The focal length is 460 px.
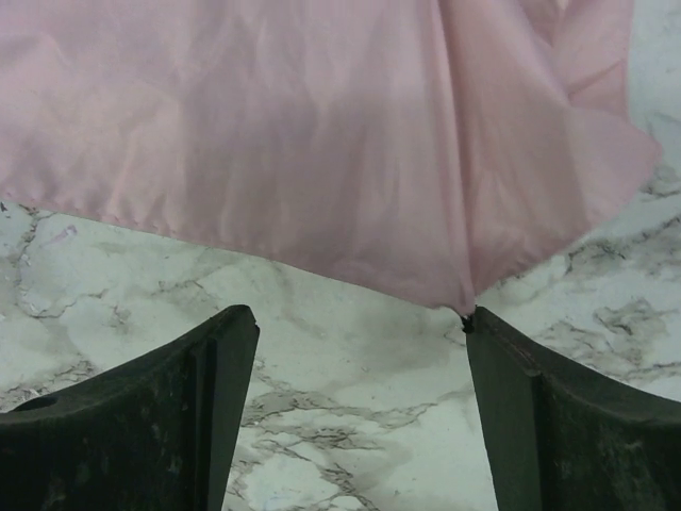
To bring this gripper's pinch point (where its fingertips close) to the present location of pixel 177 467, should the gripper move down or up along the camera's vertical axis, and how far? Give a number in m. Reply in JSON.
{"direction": "down", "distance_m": 0.023}

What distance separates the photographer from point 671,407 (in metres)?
0.070

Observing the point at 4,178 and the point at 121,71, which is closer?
the point at 121,71

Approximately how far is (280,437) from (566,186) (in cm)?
19.9

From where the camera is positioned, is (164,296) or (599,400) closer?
(599,400)

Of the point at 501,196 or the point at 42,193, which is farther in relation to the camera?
the point at 42,193

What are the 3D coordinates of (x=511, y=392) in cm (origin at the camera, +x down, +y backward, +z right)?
(2.9, -9.6, 3.7)

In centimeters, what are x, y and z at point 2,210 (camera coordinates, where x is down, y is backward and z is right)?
(-2.4, -25.5, -17.7)

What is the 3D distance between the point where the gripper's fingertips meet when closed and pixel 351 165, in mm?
77

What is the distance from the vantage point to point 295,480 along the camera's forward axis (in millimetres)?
271

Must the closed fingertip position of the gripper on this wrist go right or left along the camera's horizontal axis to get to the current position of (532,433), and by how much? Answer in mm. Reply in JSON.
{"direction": "right", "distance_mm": 30}

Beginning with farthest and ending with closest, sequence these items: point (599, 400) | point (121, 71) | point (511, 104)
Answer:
point (121, 71)
point (511, 104)
point (599, 400)

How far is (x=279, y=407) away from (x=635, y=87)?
23.0 centimetres

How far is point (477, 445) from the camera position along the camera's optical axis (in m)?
0.240

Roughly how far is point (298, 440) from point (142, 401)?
19.7 cm

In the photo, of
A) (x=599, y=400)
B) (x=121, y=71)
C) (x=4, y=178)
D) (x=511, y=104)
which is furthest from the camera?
(x=4, y=178)

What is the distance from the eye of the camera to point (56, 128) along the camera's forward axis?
22.9 cm

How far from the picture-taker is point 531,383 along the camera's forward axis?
83mm

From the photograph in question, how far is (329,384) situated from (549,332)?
4.55 inches

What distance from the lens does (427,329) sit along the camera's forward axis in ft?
0.744

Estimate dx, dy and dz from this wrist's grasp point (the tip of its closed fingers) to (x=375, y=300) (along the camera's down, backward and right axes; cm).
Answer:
(0.2, -7.9, 1.1)

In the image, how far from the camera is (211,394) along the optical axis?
0.367 feet

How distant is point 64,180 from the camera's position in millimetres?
235

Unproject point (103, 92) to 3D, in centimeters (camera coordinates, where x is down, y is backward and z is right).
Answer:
(-7.5, -22.0, -10.9)

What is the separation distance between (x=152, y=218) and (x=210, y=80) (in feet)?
0.238

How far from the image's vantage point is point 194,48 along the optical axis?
20.6 centimetres

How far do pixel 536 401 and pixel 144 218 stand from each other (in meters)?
0.206
